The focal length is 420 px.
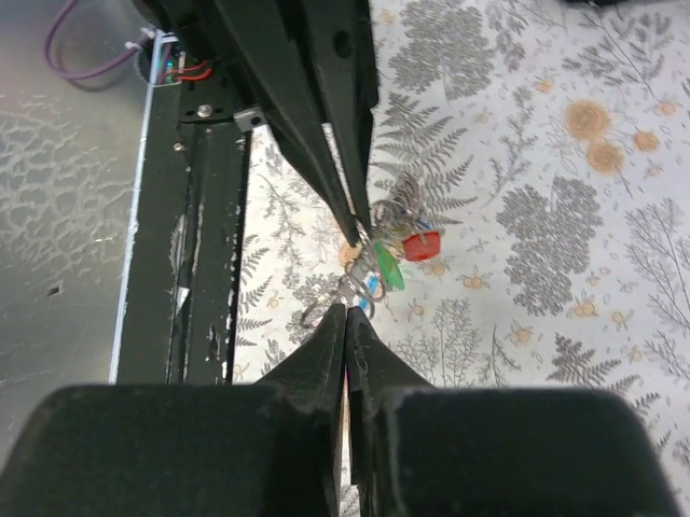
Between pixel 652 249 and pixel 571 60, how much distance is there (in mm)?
198

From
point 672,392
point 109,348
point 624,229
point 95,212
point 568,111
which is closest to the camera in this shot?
point 672,392

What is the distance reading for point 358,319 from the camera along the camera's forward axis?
127 mm

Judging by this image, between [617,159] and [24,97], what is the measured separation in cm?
68.4

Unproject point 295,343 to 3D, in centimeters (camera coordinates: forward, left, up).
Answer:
(40.5, 5.1, -7.6)

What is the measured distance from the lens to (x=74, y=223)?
47.6 cm

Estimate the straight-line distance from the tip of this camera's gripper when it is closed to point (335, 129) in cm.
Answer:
7.8

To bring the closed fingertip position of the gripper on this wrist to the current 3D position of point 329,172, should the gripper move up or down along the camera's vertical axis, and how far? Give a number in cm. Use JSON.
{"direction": "up", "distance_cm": 5.7}

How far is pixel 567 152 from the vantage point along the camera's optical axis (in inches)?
15.46

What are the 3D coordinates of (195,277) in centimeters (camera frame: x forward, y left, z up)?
(43.6, 15.9, -1.4)

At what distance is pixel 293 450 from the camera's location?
47mm

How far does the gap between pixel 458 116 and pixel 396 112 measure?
2.48 inches

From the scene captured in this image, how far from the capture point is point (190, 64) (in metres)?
0.48

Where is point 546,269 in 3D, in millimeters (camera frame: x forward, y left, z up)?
(376, -176, -6)

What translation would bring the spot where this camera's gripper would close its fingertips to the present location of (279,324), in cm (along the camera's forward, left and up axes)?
(26.2, 6.6, -4.1)

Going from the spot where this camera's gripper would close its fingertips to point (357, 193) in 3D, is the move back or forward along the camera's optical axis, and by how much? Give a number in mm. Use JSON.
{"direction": "forward", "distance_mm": 32}

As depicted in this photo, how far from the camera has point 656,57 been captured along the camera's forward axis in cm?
39.5

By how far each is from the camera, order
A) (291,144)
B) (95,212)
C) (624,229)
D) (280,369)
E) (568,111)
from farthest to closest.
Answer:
1. (95,212)
2. (568,111)
3. (624,229)
4. (291,144)
5. (280,369)

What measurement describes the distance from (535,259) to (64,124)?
0.56 meters

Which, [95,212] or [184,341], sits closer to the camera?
[184,341]

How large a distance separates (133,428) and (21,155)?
2.072 ft

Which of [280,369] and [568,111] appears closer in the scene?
[280,369]

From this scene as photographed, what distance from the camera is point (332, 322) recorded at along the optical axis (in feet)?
0.41

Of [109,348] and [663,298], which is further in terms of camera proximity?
[109,348]

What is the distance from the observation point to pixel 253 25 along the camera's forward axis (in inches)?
6.07

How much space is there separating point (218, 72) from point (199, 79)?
0.072ft

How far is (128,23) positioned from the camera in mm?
521
